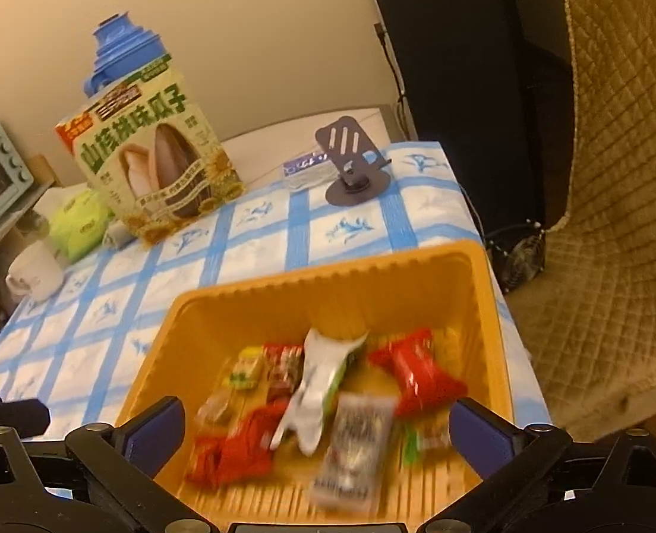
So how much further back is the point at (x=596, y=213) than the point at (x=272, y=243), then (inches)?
7.8 inches

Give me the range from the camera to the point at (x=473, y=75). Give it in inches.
34.2 inches

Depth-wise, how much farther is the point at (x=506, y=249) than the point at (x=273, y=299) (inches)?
14.7 inches

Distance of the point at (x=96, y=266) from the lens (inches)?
27.5 inches

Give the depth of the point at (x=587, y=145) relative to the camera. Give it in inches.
27.0 inches

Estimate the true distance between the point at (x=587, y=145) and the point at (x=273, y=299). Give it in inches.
25.7 inches

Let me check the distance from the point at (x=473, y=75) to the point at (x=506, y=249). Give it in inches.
15.9 inches

